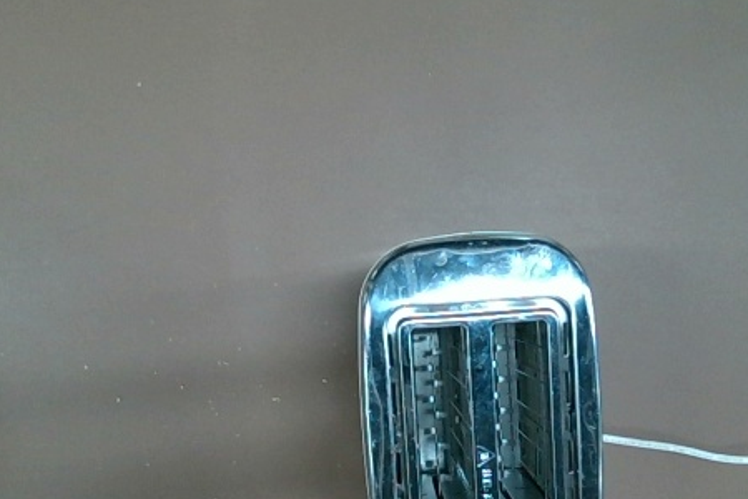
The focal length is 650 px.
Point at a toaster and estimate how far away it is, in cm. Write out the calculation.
Position in the image: (481, 424)
Edge pixels: (363, 431), (598, 417)
Span in pixels = √((598 − 363)² + (431 − 417)²) = 235 px
Actual span ≈ 15.4 cm
Depth = focal length × actual span ÷ span in pixels = 650 × 15.4 ÷ 235 = 42.6 cm
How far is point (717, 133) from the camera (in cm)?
58.1
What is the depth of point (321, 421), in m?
0.59
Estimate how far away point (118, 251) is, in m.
0.58
